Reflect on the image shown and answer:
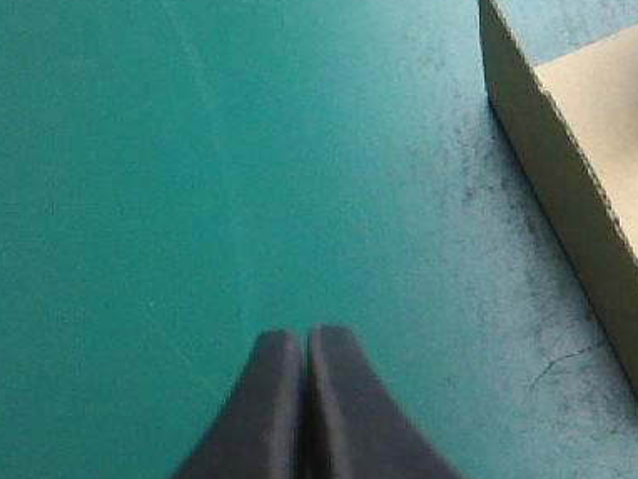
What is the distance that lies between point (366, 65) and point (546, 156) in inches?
5.02

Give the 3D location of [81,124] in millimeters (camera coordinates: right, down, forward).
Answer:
(-138, -67, 471)

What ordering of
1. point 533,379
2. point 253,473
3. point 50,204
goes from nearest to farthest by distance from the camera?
point 253,473 < point 533,379 < point 50,204

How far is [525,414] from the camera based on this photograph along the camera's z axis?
36.8 centimetres

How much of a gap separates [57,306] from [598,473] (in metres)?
0.273

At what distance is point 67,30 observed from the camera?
496mm

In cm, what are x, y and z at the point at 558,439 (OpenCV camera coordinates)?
(10.1, 8.4, 36.2)

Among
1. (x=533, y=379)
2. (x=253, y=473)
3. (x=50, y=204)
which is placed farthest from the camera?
(x=50, y=204)

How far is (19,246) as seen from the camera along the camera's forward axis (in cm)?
45.6

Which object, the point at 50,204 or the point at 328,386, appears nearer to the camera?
the point at 328,386

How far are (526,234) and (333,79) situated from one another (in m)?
0.132

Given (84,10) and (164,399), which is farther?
(84,10)

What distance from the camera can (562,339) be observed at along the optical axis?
374 mm

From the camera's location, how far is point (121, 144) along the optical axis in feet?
1.511

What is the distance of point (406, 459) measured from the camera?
84 mm

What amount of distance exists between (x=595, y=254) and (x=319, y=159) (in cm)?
14.9

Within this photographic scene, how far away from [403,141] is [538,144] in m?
0.082

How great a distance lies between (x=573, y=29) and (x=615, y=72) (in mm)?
33

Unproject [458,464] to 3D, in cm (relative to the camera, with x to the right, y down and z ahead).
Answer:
(6.0, 9.6, 36.8)

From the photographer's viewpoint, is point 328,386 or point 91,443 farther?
point 91,443

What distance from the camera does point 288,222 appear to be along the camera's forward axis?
1.382 ft

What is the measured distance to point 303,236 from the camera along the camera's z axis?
41.7cm

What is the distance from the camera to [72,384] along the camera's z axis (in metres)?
0.423
